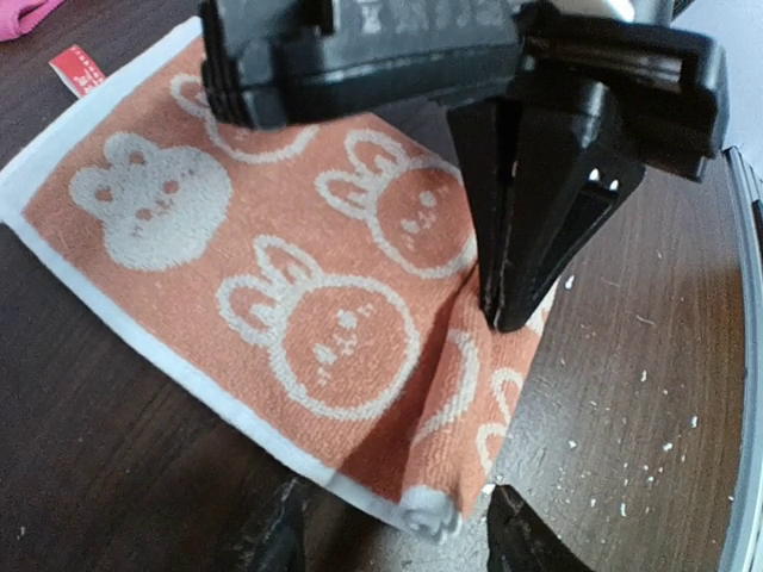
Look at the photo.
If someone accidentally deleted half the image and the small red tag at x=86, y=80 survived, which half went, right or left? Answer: right
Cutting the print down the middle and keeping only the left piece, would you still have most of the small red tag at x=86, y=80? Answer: yes
